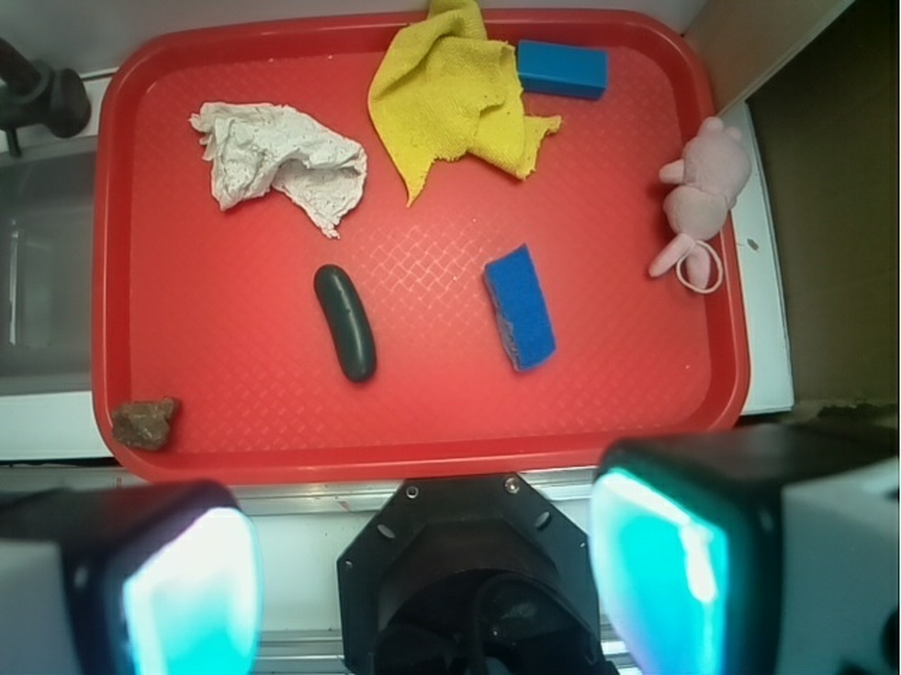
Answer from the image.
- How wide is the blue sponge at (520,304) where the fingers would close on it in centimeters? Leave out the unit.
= 3.2
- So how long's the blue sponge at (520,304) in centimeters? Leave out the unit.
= 7.0
